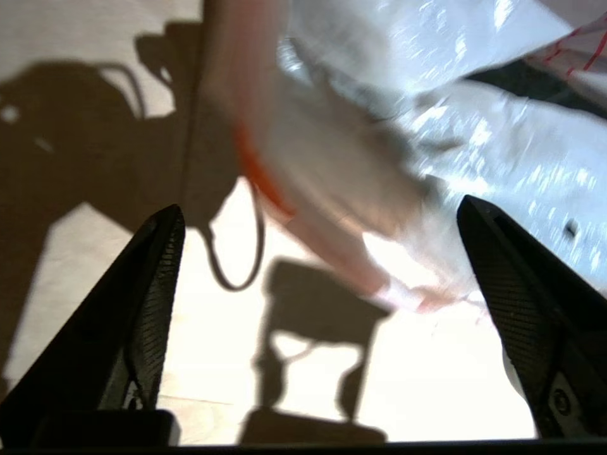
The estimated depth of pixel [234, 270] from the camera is 43.1 centimetres.
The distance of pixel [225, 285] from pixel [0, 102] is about 27.3 centimetres.
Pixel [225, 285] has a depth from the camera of 43.4 centimetres.
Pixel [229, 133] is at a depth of 39.5 centimetres.
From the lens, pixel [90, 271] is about 41.1 centimetres away.
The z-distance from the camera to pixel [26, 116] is 36.7 centimetres.
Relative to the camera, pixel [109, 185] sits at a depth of 39.2 centimetres.
